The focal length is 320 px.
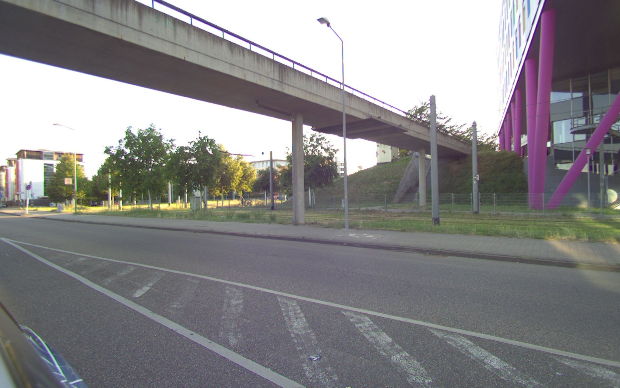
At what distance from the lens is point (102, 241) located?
38.7ft

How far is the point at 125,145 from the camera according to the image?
2783cm

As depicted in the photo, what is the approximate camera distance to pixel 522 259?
7.70m

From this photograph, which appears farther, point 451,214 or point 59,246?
point 451,214

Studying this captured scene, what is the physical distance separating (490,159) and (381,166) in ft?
46.8

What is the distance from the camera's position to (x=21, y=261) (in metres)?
7.76

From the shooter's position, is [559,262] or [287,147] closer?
[559,262]

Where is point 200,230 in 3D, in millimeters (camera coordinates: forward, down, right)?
(15587, 1745, -5078)

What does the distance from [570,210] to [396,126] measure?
13.5 meters

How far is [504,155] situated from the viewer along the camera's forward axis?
115 ft

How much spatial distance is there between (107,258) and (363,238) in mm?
7859

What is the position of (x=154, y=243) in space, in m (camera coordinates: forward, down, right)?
(11.04, 1.70, -5.16)

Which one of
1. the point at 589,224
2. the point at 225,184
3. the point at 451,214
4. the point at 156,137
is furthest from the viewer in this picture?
the point at 225,184

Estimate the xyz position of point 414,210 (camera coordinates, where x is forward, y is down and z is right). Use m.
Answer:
(27.37, 1.42, 9.25)

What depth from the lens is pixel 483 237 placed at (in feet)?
35.1

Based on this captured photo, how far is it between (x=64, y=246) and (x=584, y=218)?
80.2 feet

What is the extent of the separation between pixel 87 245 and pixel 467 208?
24521 mm

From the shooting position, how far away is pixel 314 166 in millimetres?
32702

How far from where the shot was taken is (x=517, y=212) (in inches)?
855

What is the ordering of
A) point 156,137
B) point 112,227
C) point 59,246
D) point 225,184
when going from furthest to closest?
point 225,184 → point 156,137 → point 112,227 → point 59,246

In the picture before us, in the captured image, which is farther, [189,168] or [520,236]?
[189,168]

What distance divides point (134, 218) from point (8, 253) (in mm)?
16346

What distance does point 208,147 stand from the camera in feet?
80.2
